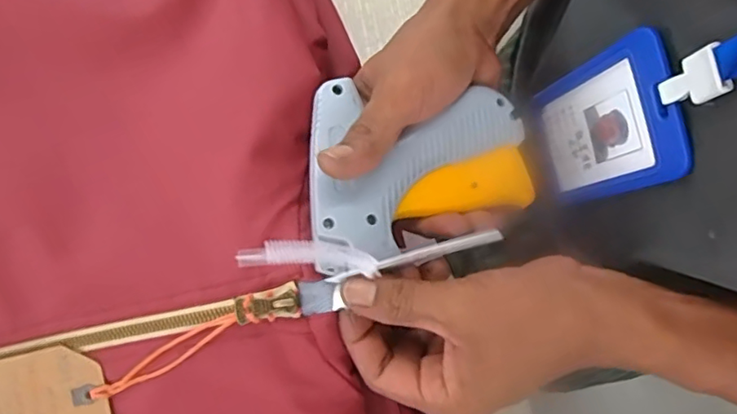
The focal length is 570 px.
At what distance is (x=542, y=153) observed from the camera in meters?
0.352

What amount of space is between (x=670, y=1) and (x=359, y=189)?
0.513 feet

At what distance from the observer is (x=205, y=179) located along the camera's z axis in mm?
303

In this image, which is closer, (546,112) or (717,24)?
(717,24)

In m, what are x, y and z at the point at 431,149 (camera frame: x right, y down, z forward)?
(0.032, -0.029, 0.290)

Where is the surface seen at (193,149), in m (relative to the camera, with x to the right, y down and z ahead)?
(-0.094, -0.031, 0.307)

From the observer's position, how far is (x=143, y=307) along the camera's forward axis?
0.301 metres

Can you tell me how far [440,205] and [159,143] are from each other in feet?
0.508

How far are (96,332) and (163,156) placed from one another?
10.2 centimetres

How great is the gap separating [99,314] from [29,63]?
0.150 metres

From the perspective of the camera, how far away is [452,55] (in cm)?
28.4

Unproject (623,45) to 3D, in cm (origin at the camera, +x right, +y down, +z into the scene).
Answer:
(11.8, -7.5, 26.4)

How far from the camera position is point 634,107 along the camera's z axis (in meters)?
0.268

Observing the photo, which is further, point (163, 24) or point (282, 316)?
point (163, 24)

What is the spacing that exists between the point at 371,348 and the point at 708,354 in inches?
5.80

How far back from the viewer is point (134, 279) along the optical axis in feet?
0.986

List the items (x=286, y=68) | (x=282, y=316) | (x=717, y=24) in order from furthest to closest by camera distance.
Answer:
(x=286, y=68) → (x=282, y=316) → (x=717, y=24)

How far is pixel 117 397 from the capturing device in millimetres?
304

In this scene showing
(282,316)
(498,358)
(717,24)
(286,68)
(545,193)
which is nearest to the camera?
(717,24)

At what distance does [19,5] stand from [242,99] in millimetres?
153

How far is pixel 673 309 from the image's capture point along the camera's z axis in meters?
0.251

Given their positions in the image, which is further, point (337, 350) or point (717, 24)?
point (337, 350)

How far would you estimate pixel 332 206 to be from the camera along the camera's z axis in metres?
0.275
